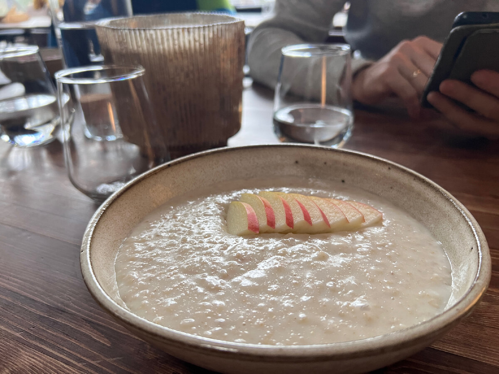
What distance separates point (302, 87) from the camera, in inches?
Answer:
19.8 in.
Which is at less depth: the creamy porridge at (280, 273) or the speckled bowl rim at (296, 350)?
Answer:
The speckled bowl rim.
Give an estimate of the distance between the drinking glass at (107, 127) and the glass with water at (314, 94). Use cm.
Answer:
19.2 cm.
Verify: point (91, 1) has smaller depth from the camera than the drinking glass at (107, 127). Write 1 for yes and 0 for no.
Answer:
0
